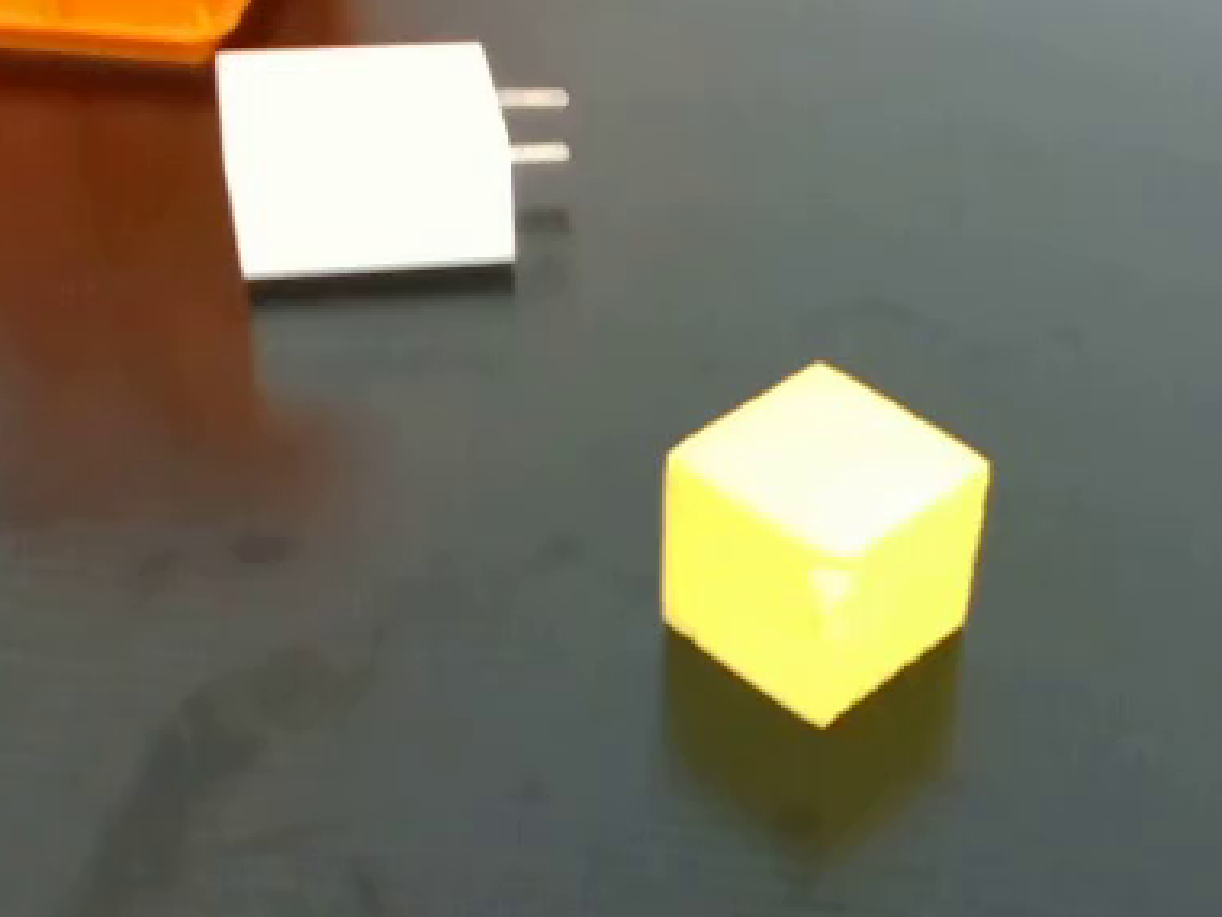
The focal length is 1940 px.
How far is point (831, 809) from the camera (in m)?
0.296
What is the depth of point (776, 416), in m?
0.307
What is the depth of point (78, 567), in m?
0.320
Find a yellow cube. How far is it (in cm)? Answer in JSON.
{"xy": [824, 542], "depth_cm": 28.8}
